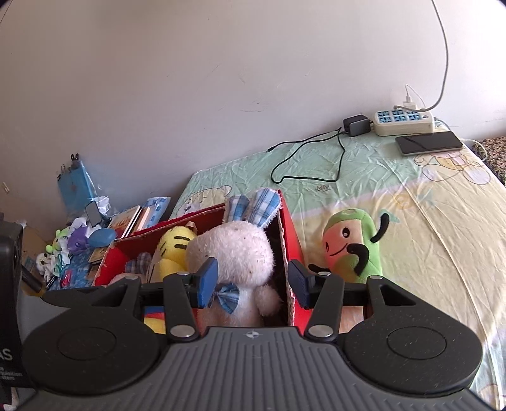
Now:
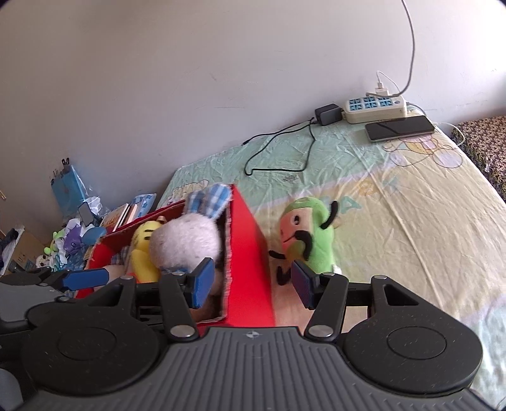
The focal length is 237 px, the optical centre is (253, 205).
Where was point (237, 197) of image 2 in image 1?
[284, 205]
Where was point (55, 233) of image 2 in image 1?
[59, 231]
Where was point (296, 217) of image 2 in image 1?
[345, 229]
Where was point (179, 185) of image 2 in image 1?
[197, 189]
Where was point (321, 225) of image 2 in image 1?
[371, 239]
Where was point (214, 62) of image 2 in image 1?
[243, 63]
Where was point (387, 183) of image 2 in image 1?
[423, 197]
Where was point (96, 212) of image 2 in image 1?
[104, 212]
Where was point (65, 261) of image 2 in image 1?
[67, 262]
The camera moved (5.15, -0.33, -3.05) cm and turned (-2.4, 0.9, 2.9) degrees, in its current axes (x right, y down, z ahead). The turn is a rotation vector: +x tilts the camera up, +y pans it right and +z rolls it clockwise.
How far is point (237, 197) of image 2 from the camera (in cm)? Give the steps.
In image 1: (284, 205)
Lens distortion: small
With the camera's turn undone = (284, 205) rotated by (2.4, -0.9, -2.9) degrees = (280, 194)
Disparity in x = 280 − 237 = 43 px
Pixels from centre = 280 − 253 = 27 px
Depth = (focal length × move right − pixels from centre × move ahead) / disparity = (237 × 5.15 − 27 × (-3.05)) / 43 = (1220.55 − (-82.35)) / 43 = 1302.9 / 43 = 30.3 cm
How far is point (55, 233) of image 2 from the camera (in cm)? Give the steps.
In image 1: (59, 231)
Lens distortion: too large to triangulate
Estimated depth ≈ 86.0 cm
